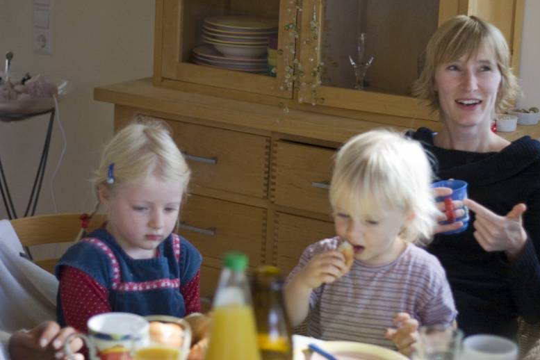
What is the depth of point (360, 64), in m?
4.260
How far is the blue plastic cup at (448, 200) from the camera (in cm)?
353.0
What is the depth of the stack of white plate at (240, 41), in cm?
441.2
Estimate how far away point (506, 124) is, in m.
4.184
